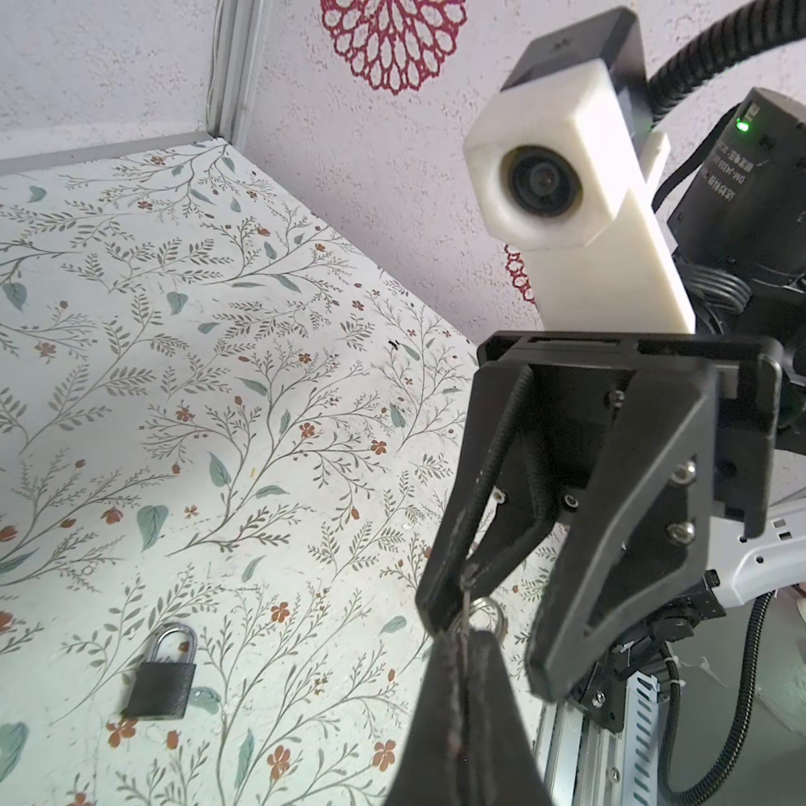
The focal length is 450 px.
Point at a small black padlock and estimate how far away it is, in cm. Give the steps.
Position in the image: (164, 678)
Edge pixels: (139, 665), (191, 683)
Span in pixels = √((191 - 139)² + (683 - 665)²) = 55 px
True span ≈ 3.4 cm
Depth = focal length × true span / span in pixels = 450 × 3.4 / 55 = 27.8 cm
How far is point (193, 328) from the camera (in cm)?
45.8
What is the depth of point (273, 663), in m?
0.329
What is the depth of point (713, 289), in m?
0.176
